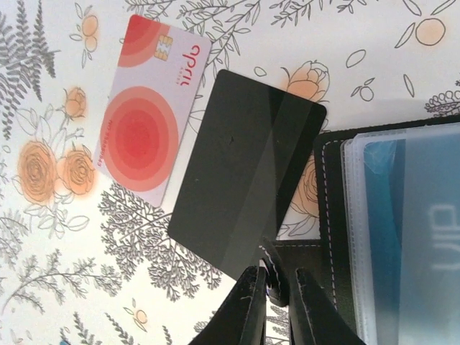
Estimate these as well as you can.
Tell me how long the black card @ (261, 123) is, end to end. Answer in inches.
I'd put the black card @ (261, 123) at 3.3 inches.

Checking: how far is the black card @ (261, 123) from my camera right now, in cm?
Roughly 13.2 centimeters.

